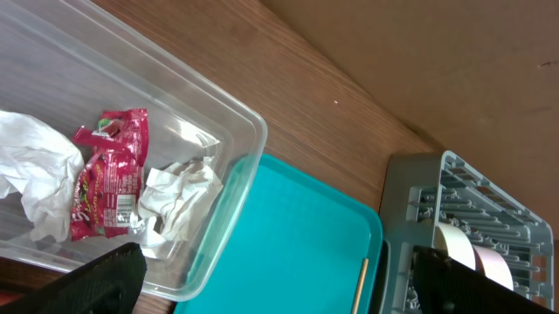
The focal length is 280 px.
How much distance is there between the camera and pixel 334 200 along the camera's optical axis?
459 mm

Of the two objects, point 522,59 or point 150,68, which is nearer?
point 150,68

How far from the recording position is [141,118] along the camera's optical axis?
296mm

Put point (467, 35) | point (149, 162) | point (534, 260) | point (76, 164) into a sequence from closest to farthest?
point (76, 164) → point (149, 162) → point (467, 35) → point (534, 260)

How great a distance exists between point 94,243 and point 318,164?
31.3cm

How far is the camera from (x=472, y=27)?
1.153 ft

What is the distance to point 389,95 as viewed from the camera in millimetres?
527

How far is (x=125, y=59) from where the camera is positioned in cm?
29.9

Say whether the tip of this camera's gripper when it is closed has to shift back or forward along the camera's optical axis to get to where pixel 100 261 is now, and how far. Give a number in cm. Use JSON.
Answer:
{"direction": "back", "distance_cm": 2.0}

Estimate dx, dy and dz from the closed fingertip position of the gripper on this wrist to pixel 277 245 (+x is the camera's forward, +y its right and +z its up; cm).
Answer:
(30.5, -0.4, -9.0)

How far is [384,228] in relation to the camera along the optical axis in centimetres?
49.8

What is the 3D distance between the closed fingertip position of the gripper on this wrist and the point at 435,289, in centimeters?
4.9

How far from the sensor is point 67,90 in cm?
29.2

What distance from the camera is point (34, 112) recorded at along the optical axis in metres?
0.277

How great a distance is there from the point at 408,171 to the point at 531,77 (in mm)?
215

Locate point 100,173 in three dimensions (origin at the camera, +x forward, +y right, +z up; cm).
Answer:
(27.4, -17.6, -1.5)

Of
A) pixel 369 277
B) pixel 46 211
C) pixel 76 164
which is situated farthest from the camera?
pixel 369 277

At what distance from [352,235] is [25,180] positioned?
425 mm

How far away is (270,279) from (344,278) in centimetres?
13.8

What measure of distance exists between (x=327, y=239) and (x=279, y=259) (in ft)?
0.292

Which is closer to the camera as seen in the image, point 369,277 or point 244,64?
point 244,64

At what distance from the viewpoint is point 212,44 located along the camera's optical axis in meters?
0.387

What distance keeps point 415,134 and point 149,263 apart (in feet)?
1.802

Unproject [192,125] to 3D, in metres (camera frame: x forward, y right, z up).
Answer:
(0.360, -0.112, 0.042)

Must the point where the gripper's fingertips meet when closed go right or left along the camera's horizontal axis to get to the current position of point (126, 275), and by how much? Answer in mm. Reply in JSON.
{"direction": "left", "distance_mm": 45}

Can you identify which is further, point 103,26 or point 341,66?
point 341,66

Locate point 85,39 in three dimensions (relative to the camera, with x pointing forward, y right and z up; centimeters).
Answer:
(28.8, -20.0, 12.2)
